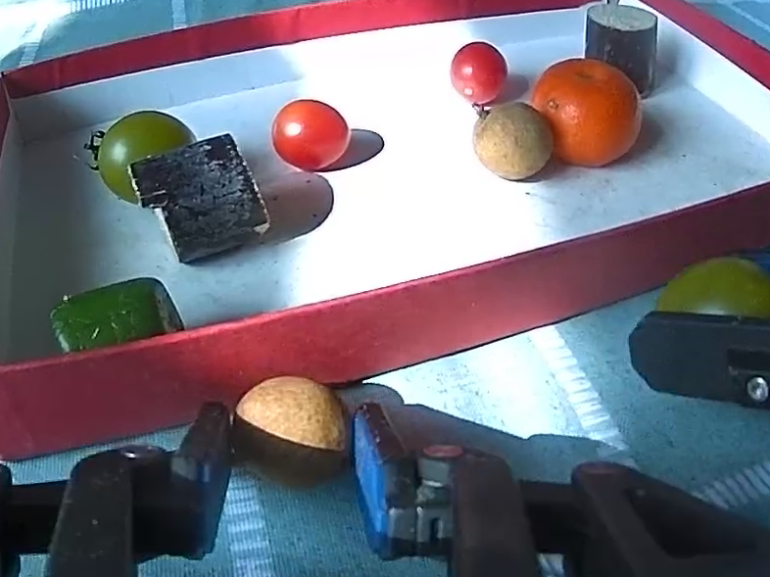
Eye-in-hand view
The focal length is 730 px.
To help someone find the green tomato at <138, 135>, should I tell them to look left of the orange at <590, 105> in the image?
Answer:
yes
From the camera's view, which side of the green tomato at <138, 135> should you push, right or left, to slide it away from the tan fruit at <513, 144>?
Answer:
right
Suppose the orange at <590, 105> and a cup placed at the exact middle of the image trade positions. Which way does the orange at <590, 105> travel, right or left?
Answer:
left
